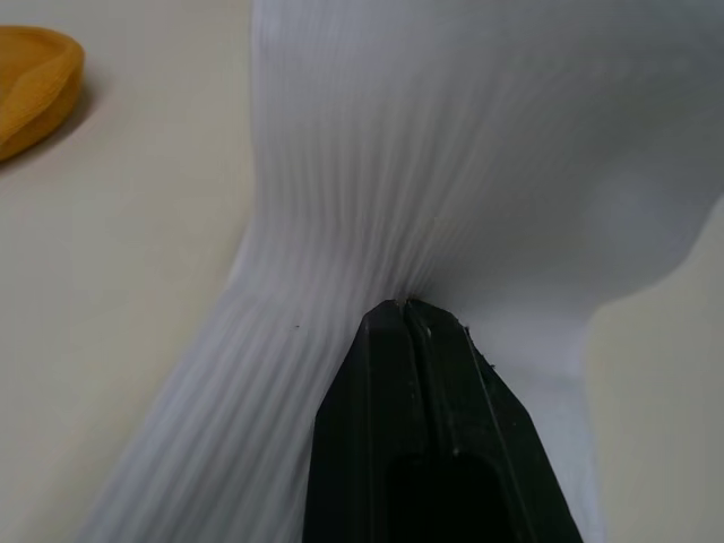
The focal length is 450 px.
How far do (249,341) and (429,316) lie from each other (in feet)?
0.12

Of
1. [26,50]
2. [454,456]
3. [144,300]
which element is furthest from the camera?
[26,50]

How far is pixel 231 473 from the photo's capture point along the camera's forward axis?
7.2cm

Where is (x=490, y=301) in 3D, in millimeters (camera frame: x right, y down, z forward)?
(26, 6, 91)

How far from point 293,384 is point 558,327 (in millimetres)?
55

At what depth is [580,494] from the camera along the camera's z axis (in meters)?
0.08

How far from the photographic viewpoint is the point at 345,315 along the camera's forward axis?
0.299 feet

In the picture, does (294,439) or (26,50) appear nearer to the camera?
(294,439)

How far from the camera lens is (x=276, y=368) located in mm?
85

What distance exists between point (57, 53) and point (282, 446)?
6.15 inches

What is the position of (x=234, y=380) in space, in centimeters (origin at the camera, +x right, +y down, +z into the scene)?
(-2.4, 2.1, 8.3)

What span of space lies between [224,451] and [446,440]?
3.9cm

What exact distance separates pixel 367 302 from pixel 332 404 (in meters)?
0.03

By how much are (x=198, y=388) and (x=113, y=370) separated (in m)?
0.02

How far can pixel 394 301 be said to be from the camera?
0.282 feet

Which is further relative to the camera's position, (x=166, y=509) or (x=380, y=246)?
(x=380, y=246)

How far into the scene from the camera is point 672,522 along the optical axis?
81 millimetres

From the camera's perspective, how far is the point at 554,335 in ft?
0.31

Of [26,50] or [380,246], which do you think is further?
[26,50]

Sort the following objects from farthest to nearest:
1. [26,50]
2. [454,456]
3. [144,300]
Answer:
[26,50] > [144,300] > [454,456]

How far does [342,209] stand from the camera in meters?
0.09

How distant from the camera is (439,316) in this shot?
79 millimetres

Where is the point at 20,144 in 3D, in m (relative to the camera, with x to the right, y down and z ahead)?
(-0.106, -0.039, 0.137)
